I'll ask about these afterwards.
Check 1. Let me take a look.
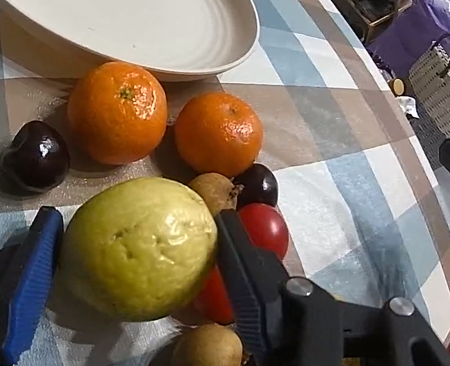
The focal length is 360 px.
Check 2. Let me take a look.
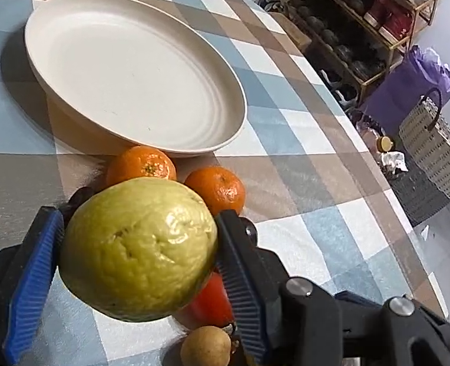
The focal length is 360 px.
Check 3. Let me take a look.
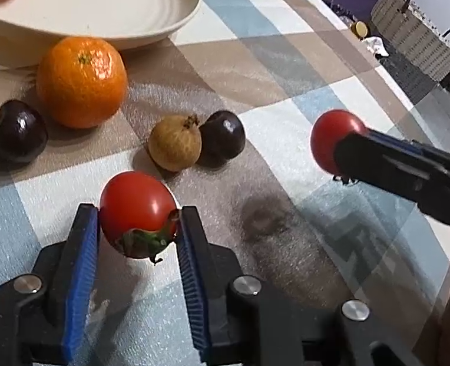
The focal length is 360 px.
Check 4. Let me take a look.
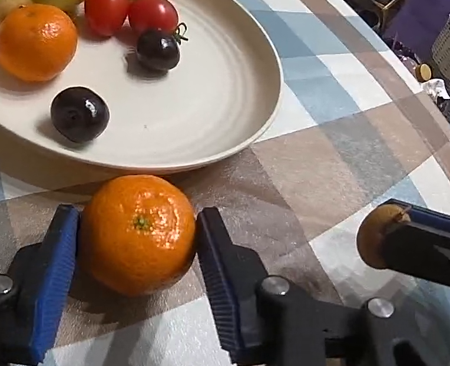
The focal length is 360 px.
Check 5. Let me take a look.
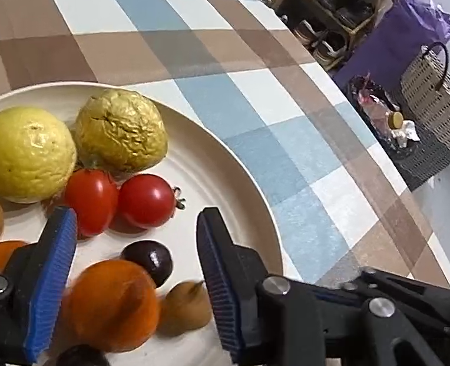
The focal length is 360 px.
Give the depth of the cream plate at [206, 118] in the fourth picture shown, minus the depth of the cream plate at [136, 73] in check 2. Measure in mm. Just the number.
-99
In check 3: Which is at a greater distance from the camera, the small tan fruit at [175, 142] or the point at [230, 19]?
point at [230, 19]
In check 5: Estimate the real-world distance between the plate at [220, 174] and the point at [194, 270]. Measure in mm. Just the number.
65
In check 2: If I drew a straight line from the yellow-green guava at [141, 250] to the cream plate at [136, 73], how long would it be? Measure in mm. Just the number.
238
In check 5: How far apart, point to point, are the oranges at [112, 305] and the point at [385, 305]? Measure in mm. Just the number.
96
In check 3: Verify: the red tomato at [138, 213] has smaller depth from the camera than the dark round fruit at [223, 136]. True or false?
true
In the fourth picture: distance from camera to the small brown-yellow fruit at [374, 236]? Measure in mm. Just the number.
142
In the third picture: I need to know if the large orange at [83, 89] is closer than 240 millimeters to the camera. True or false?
true
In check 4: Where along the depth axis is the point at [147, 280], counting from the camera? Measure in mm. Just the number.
114
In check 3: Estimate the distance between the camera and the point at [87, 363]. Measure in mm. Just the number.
114
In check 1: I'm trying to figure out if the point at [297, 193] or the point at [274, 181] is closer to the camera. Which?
point at [274, 181]
